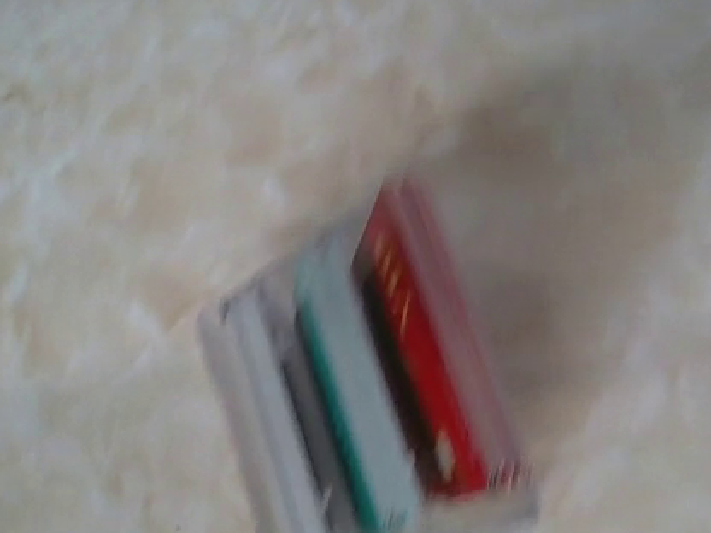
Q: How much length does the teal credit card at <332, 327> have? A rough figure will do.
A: Around 0.09 m.
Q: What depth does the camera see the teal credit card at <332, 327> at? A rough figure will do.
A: Around 0.20 m.
